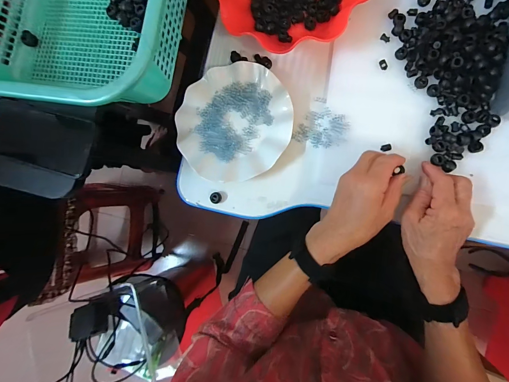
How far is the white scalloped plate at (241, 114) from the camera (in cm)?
42.0
